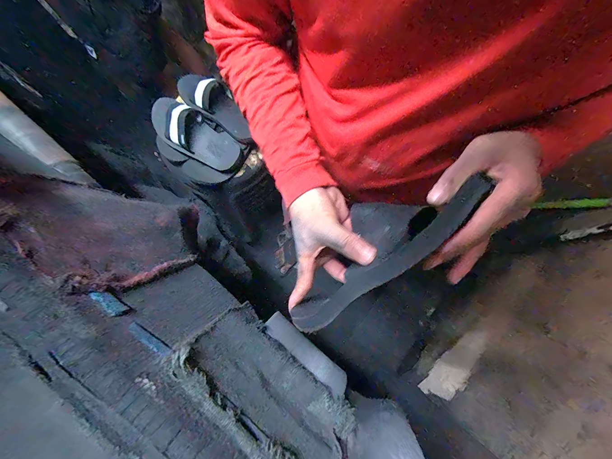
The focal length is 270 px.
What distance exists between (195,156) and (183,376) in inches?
23.84

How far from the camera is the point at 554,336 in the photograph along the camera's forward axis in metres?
0.64

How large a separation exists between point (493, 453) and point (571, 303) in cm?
38.3

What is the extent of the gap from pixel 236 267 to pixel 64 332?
59.2cm

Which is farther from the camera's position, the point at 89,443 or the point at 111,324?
the point at 111,324

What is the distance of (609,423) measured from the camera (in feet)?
1.48

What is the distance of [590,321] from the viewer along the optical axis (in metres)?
0.58

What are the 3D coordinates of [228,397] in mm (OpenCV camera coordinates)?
(-55, 119, 191)

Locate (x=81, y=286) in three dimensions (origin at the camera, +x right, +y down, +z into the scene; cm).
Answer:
(-15.1, 3.8, 18.2)

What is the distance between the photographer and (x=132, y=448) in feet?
0.48

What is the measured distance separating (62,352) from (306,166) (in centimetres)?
24.9

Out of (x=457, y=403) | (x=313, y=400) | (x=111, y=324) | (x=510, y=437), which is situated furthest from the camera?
(x=457, y=403)

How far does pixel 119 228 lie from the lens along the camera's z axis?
0.26m

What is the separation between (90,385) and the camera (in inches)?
5.95

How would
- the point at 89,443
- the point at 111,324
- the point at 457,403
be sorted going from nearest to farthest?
the point at 89,443 → the point at 111,324 → the point at 457,403

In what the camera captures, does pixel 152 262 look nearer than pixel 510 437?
Yes

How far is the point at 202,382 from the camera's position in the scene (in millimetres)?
183

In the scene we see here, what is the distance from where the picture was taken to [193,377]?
18.2cm

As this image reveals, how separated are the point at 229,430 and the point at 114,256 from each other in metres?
0.17

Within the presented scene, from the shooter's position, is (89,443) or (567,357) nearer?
(89,443)

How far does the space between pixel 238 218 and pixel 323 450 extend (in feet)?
1.97

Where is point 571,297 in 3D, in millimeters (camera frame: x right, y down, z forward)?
(633, 163, 645)

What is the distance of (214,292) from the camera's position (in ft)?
0.91
